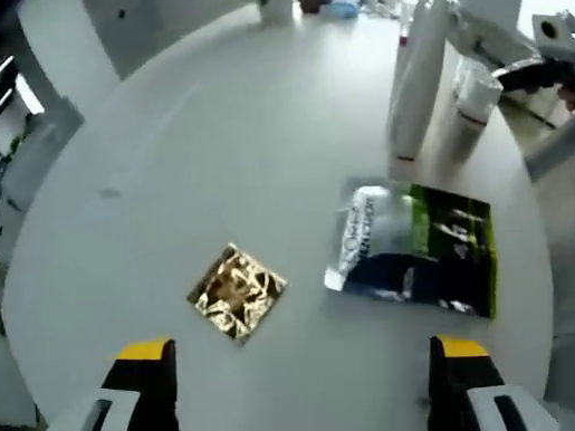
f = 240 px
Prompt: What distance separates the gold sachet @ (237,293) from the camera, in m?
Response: 0.182 metres.

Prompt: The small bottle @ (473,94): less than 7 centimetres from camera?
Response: No.

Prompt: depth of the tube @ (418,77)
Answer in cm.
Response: 11.8 centimetres.

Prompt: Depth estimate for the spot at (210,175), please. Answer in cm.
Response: 25.5 centimetres.

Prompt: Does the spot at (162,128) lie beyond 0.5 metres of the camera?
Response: No.

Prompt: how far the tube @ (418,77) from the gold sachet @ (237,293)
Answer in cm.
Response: 20.8 centimetres.

